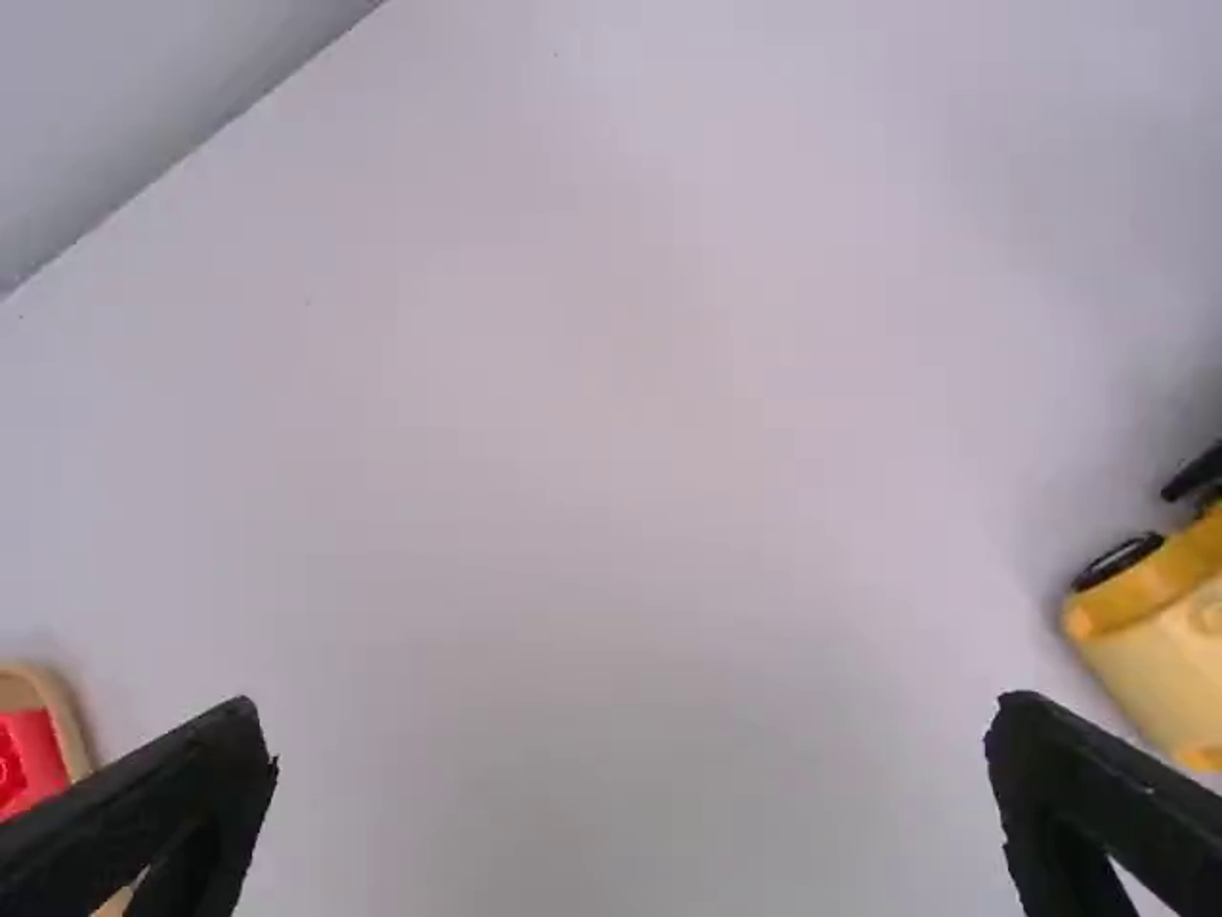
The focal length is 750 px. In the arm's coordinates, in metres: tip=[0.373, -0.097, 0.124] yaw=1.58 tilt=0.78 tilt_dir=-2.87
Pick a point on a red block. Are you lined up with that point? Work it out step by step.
Red block: at (29, 759)
Spot straight below the gripper: (755, 706)
Offset right in the image ≈ -0.262 m
Offset up in the image ≈ -0.018 m
Image right, in the arm's axes = (cos(yaw), sin(yaw)) = (cos(1.58), sin(1.58)) = (-0.009, 1.000)
Image up, in the arm's axes = (-sin(yaw), cos(yaw)) = (-1.000, -0.009)
Move = offset right * image right + offset up * image up = -0.262 * (-0.009, 1.000) + (-0.018) * (-1.000, -0.009) = (0.020, -0.262) m
Target = tip + move = (0.373, -0.097) + (0.020, -0.262) = (0.393, -0.359) m
Distance to move = sqrt(0.020^2 + (-0.262)^2) = 0.263 m
Lined up (within 0.02 m)? 0.263 >= 0.02, so no
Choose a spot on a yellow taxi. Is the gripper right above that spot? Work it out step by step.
Yellow taxi: at (1165, 640)
Spot straight below the gripper: (755, 706)
Offset right in the image ≈ 0.107 m
Offset up in the image ≈ 0.016 m
Image right, in the arm's axes = (cos(yaw), sin(yaw)) = (cos(1.58), sin(1.58)) = (-0.009, 1.000)
Image up, in the arm's axes = (-sin(yaw), cos(yaw)) = (-1.000, -0.009)
Move = offset right * image right + offset up * image up = 0.107 * (-0.009, 1.000) + 0.016 * (-1.000, -0.009) = (-0.017, 0.107) m
Target = tip + move = (0.373, -0.097) + (-0.017, 0.107) = (0.356, 0.010) m
Distance to move = sqrt((-0.017)^2 + 0.107^2) = 0.108 m
Lined up (within 0.02 m)? 0.108 >= 0.02, so no
